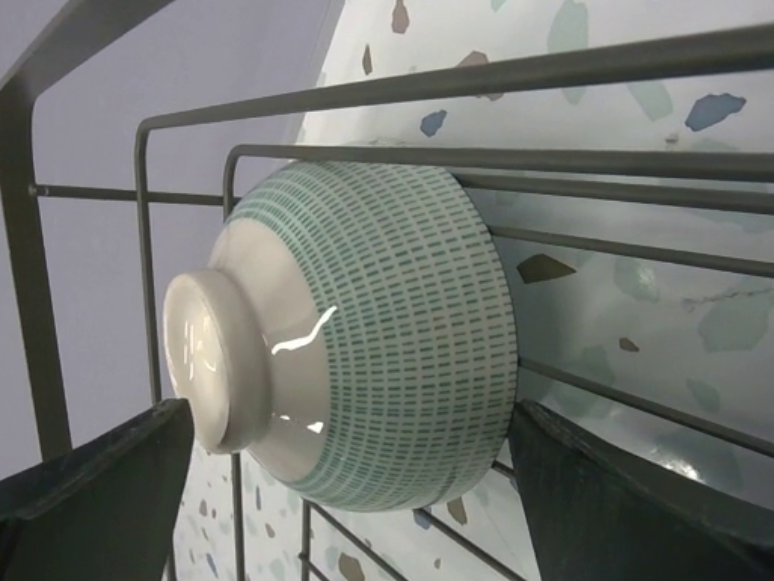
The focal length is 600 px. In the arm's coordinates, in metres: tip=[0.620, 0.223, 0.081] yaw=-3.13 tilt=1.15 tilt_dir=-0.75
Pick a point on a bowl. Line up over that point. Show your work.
Bowl: pixel (338, 341)
Spot straight below the gripper: (347, 415)
Gap right in the picture ~ 0.015 m
Gap up in the picture ~ 0.023 m
Picture right, in the arm's axes = (cos(yaw), sin(yaw)) = (cos(-3.13), sin(-3.13)) = (-1.000, -0.012)
Picture up, in the arm's axes = (-sin(yaw), cos(yaw)) = (0.012, -1.000)
Move = gap right * picture right + gap up * picture up = 0.015 * (-1.000, -0.012) + 0.023 * (0.012, -1.000) = (-0.015, -0.023) m
New position = tip + move = (0.620, 0.223) + (-0.015, -0.023) = (0.605, 0.200) m
Length of the move = sqrt((-0.015)**2 + (-0.023)**2) = 0.027 m
Lined up already (within 0.02 m)? 0.027 >= 0.02, so no
